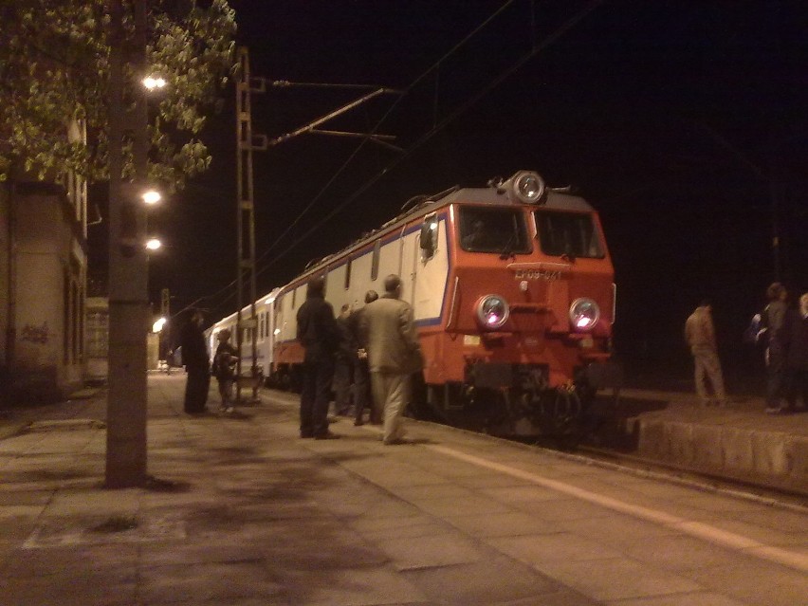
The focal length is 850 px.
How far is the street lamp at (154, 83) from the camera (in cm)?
869.5
